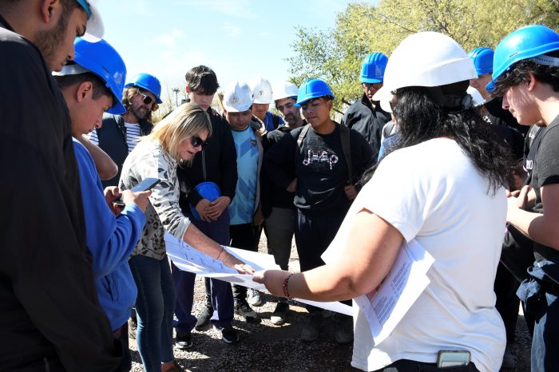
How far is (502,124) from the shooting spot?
154 inches

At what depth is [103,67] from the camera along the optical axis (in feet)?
5.55

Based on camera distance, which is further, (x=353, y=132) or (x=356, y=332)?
(x=353, y=132)

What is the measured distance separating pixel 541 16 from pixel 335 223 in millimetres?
17871

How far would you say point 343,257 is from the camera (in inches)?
52.4

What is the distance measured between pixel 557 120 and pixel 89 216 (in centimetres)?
185

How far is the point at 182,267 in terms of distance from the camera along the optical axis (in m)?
2.65

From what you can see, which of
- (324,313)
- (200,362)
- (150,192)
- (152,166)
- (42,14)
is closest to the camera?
(42,14)

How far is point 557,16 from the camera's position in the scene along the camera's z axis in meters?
16.5

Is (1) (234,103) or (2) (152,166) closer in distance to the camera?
(2) (152,166)

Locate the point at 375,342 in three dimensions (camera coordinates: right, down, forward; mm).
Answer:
(317, 514, 1385)

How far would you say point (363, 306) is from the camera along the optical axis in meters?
1.50

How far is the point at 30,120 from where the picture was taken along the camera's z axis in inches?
35.0

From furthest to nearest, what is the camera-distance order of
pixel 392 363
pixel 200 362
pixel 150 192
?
pixel 200 362 > pixel 150 192 > pixel 392 363

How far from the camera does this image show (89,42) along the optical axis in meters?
1.69

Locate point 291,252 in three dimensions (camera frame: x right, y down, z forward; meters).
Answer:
(0.18, 1.00, 6.27)

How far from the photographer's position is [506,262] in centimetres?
230

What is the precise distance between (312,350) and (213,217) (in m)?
1.42

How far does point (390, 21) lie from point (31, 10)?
962 inches

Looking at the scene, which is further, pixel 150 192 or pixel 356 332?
pixel 150 192

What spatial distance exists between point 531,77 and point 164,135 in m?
2.09

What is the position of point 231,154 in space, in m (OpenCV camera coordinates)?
(-0.44, -0.29, 3.93)

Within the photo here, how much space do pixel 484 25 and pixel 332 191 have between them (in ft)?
60.4
